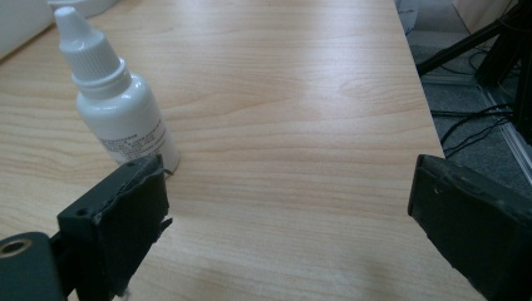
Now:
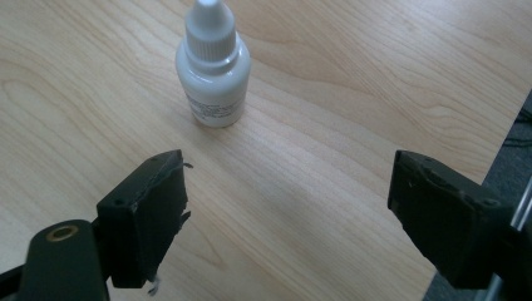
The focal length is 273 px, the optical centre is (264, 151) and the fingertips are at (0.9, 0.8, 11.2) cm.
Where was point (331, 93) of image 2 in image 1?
[255, 112]
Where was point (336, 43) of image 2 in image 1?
[241, 82]
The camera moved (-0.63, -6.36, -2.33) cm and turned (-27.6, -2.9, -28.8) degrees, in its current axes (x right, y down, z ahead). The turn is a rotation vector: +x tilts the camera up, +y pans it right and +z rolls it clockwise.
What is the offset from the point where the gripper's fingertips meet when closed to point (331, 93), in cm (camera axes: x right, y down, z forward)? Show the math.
Same point in image 1: (255, 112)
Lens distortion: small
Without the rotation = (255, 112) rotated by (27.6, 2.9, 28.8) degrees = (330, -34)
Disparity in y = -34 - 93 = -127 px
Pixels from centre = -34 - 151 = -185 px
Depth = (focal length * move down - pixels from centre * move ahead) / disparity = (273 * (-6.36) - (-185) * (-2.33)) / (-127) = (-1736.28 - 431.05) / (-127) = -2167.33 / (-127) = 17.1 cm
Right of the camera = (x - centre x) * depth / focal length = (331 - 264) * 17.1 / 273 = 4.2 cm
Down from the camera = (y - centre y) * depth / focal length = (93 - 151) * 17.1 / 273 = -3.6 cm
From the fingertips = (right, down, depth) - fingertips = (4.2, -3.6, 17.1) - (0.9, 0.8, 11.2) = (3.3, -4.4, 5.9) cm
Between the fingers? no
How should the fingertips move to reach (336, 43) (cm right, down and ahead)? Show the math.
Same point in image 1: (241, 82)
Lens distortion: small
Without the rotation = (241, 82) rotated by (27.6, 2.9, 28.8) degrees = (336, -86)
Disparity in y = -86 - 43 = -129 px
Pixels from centre = -86 - 151 = -237 px
Depth = (focal length * move down - pixels from centre * move ahead) / disparity = (273 * (-6.36) - (-237) * (-2.33)) / (-129) = (-1736.28 - 552.21) / (-129) = -2288.49 / (-129) = 17.7 cm
Right of the camera = (x - centre x) * depth / focal length = (336 - 264) * 17.7 / 273 = 4.7 cm
Down from the camera = (y - centre y) * depth / focal length = (43 - 151) * 17.7 / 273 = -7.0 cm
From the fingertips = (right, down, depth) - fingertips = (4.7, -7.0, 17.7) - (0.9, 0.8, 11.2) = (3.8, -7.8, 6.5) cm
Between the fingers? no
